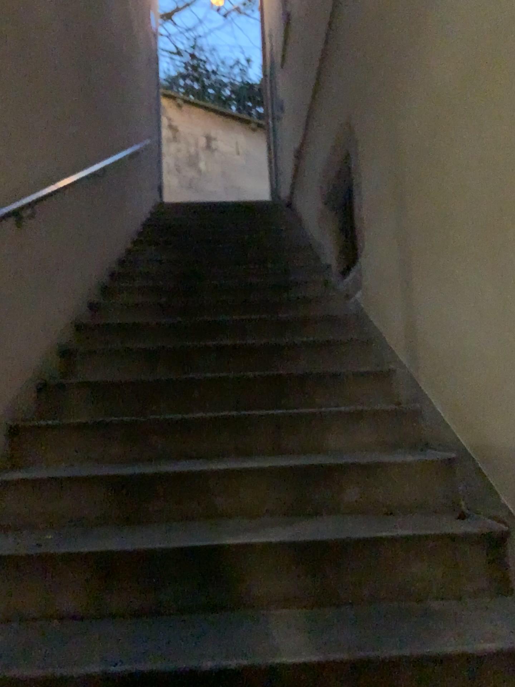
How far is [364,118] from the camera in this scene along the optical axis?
2.90 meters

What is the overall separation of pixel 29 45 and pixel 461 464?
2573mm

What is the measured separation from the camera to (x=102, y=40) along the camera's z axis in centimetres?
390

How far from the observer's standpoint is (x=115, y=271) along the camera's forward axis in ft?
14.2

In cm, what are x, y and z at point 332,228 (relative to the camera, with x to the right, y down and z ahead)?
(57, -81, 429)

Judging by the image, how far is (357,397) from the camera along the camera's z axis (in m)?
2.54

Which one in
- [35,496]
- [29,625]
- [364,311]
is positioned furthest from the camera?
[364,311]

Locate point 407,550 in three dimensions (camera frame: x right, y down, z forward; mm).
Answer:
(422, 597, 1604)

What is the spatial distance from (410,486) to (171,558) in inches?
32.8

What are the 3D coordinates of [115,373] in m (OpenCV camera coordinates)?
(-0.67, 0.18, 2.74)

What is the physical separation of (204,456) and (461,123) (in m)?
1.43

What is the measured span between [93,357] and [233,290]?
51.1 inches

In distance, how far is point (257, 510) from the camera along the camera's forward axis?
6.15 feet

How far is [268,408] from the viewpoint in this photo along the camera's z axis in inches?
97.6

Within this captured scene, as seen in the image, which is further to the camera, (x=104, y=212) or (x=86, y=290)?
(x=104, y=212)

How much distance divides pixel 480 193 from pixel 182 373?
1587 mm

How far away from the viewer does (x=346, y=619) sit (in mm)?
1448

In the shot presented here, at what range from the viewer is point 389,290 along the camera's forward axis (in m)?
2.68

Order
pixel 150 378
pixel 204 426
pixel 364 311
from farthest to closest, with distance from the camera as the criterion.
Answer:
pixel 364 311 → pixel 150 378 → pixel 204 426

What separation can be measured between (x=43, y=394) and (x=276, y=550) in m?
1.44

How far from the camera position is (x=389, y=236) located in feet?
8.62

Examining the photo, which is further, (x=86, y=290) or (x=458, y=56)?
(x=86, y=290)

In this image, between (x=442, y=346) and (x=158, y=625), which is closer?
(x=158, y=625)
